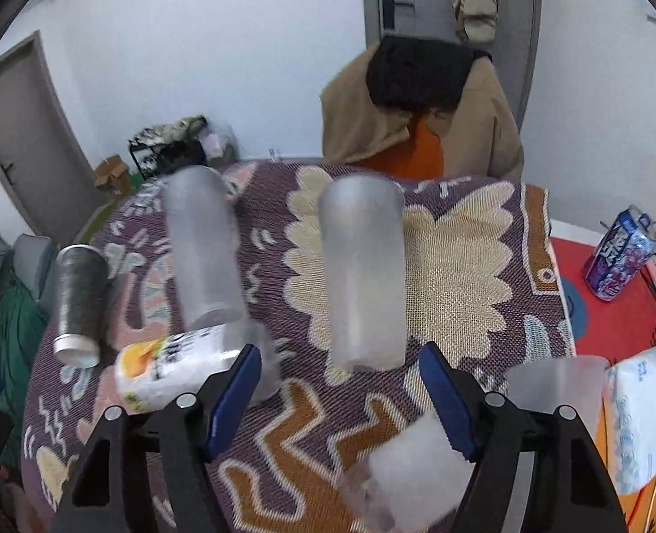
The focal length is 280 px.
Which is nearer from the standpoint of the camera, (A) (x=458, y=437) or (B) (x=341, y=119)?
(A) (x=458, y=437)

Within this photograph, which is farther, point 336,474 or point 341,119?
point 341,119

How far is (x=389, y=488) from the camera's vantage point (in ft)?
0.348

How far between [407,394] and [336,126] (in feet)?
2.600

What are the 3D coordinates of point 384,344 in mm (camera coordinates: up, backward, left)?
(-56, -190, -41)

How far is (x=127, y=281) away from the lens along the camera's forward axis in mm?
301

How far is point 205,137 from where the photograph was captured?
148.5 centimetres

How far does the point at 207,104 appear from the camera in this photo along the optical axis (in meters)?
1.403

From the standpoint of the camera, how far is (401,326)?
7.70 inches

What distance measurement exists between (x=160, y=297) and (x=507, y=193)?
0.421m

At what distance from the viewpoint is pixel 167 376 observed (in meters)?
0.158

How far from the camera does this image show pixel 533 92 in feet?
3.037

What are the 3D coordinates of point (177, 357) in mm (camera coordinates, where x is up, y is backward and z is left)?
(-63, -164, 106)

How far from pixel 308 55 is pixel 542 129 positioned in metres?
1.258

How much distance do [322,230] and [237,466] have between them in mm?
216

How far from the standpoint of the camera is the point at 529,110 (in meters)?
1.012

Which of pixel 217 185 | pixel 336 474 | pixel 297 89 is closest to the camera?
pixel 336 474
